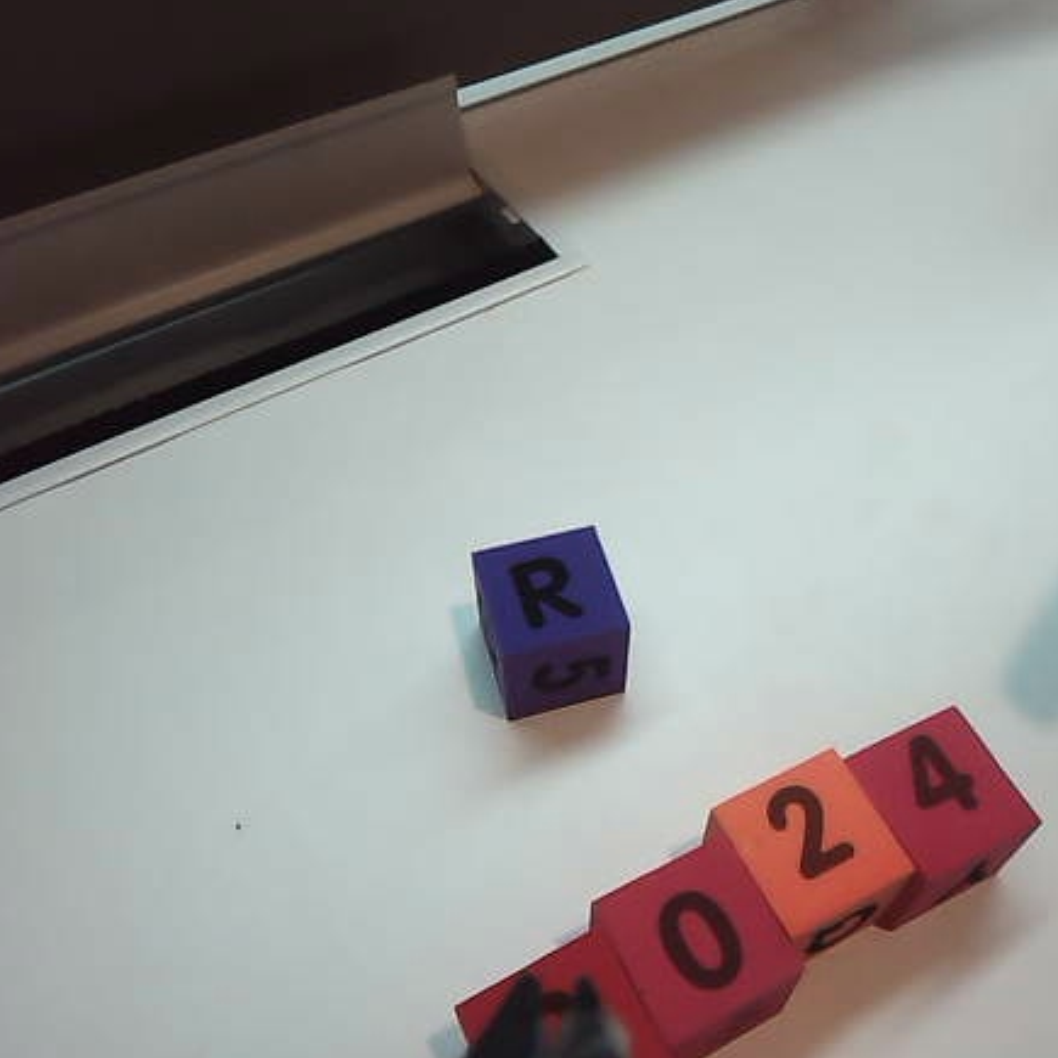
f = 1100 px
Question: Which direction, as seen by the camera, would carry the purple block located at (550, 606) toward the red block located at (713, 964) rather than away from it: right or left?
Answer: right

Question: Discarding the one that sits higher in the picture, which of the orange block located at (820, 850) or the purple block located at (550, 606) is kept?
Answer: the orange block

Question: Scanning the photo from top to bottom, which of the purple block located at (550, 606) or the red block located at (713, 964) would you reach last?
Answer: the red block

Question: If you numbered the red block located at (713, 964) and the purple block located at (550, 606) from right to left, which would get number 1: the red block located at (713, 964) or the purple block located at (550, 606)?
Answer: the red block

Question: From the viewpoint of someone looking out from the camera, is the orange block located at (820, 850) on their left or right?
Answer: right

